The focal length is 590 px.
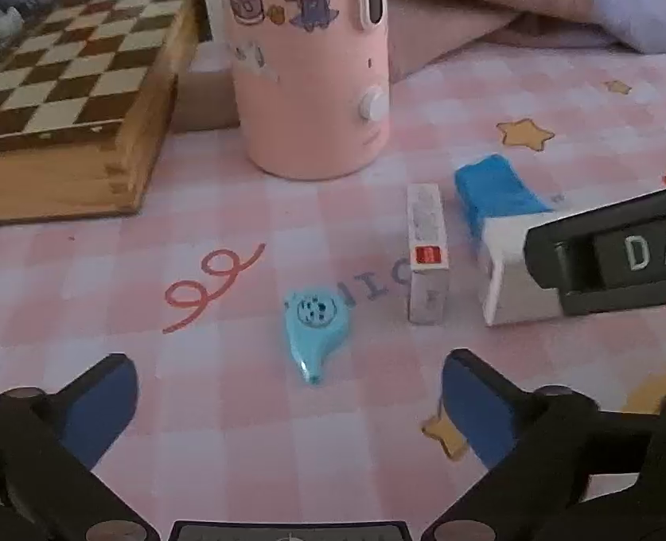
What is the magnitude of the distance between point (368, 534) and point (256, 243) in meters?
0.238

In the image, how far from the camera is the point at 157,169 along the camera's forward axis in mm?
342

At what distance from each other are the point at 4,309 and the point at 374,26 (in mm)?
234

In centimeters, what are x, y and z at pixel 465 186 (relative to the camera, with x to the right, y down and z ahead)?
(6.6, -4.1, 28.9)

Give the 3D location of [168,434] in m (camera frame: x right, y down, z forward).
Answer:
(-0.063, 0.065, 0.219)

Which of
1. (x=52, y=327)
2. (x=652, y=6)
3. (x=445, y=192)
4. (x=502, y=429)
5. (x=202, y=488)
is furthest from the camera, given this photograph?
(x=652, y=6)

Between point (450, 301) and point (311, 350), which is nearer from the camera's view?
point (311, 350)

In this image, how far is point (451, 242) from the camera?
28.8cm

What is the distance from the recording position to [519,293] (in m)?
0.233

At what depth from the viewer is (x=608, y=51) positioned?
0.433 metres

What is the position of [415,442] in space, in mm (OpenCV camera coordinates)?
(31, 64, 214)

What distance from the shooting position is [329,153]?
0.314 meters

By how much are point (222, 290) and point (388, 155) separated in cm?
13.1

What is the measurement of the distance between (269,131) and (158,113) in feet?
0.292

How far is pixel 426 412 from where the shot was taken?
8.77 inches

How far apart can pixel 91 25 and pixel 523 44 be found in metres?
0.340

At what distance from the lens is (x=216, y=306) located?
0.871ft

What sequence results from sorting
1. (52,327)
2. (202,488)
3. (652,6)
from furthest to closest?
(652,6) > (52,327) > (202,488)

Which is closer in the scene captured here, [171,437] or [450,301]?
[171,437]

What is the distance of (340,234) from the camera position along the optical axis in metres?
0.295

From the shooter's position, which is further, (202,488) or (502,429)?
(202,488)

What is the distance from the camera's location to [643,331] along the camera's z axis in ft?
0.791

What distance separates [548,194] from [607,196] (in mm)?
36
